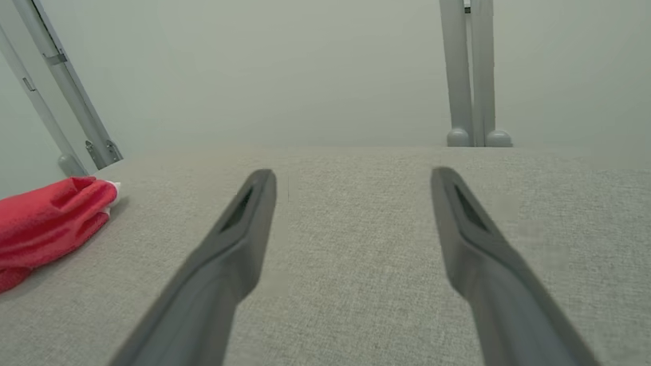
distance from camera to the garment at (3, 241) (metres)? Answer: 0.346 metres
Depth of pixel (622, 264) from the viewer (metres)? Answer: 0.232 metres
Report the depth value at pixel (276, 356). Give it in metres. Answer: 0.241 metres
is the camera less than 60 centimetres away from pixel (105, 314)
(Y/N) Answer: Y
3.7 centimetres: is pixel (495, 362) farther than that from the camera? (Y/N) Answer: Y
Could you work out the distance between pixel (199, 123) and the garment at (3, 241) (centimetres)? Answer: 67.1 centimetres
